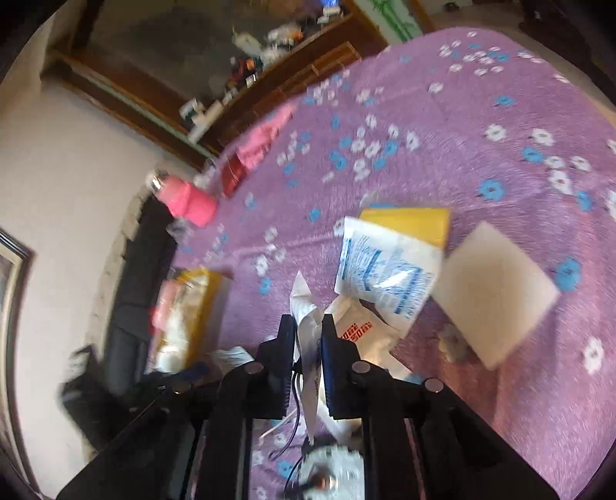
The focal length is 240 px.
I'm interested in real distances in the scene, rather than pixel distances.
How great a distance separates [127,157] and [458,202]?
6.625ft

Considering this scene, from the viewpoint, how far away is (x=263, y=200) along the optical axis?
0.387 metres

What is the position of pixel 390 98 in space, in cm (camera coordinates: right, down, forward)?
(12.7, -24.6, 28.5)

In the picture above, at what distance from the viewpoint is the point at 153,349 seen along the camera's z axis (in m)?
0.473

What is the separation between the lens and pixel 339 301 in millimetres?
205

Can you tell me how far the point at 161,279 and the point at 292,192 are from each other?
3.988 feet

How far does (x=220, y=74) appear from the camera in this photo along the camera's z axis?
1.012 meters

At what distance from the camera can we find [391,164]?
23.4 centimetres

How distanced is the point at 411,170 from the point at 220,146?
1.457 metres

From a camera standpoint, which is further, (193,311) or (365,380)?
(193,311)

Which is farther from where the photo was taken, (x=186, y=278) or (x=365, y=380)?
(x=186, y=278)

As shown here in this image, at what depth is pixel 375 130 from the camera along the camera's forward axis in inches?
10.89

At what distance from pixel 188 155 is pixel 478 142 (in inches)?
71.43

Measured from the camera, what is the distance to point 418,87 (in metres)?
0.254

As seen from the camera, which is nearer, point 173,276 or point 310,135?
point 310,135

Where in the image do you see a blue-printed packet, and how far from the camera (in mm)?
(381, 277), 163 mm

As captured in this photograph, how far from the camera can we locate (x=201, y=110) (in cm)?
112.8

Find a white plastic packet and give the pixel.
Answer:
(308, 365)

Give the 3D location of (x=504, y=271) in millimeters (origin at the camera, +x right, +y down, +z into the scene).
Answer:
(127, 8, 112)
